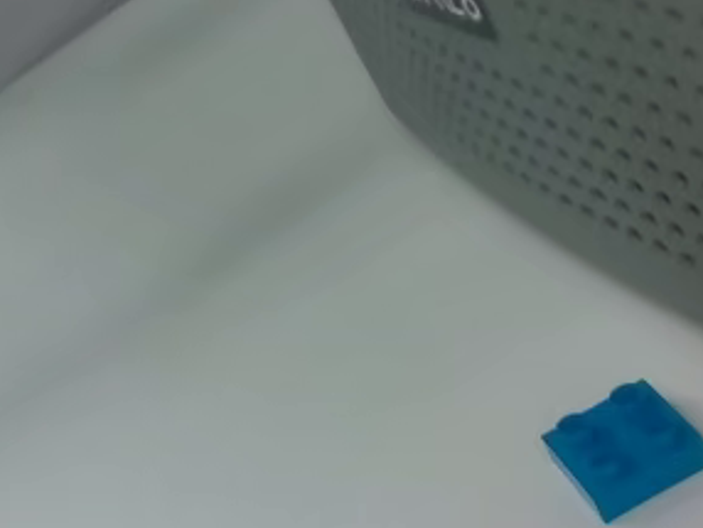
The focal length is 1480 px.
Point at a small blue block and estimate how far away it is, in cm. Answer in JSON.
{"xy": [630, 448], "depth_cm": 38.1}
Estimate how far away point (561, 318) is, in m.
0.45
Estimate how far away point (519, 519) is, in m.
0.40
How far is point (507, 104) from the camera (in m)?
0.41
